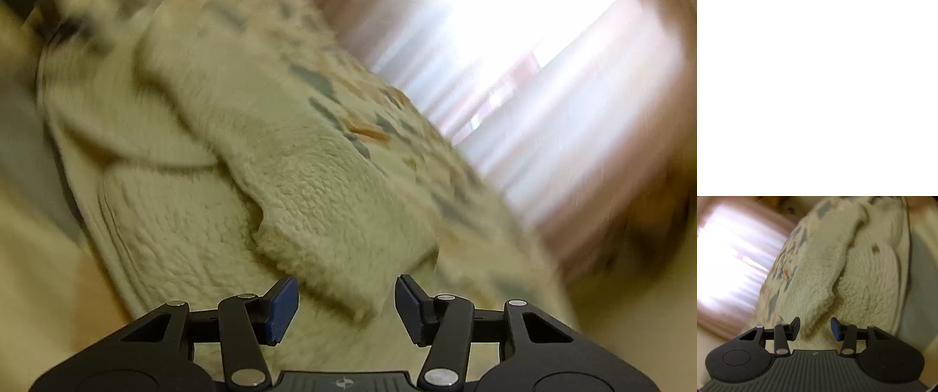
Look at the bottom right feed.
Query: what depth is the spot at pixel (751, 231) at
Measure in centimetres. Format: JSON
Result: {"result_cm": 151.4}
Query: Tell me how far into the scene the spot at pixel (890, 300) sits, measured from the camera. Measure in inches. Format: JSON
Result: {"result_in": 4.3}
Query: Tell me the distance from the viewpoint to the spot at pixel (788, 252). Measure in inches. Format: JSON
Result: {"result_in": 36.3}
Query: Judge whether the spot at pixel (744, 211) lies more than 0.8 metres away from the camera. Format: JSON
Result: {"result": true}
